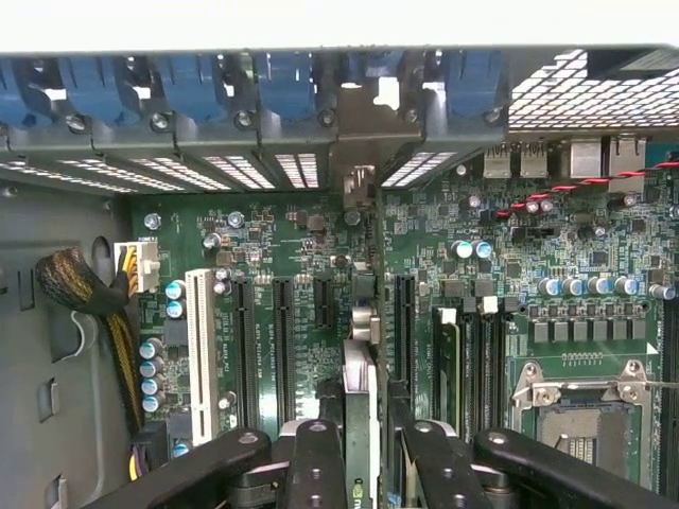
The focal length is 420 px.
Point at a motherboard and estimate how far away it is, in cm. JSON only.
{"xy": [524, 323], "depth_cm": 21.8}
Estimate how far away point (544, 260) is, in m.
0.22
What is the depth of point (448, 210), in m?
0.21
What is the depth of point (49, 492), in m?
0.15
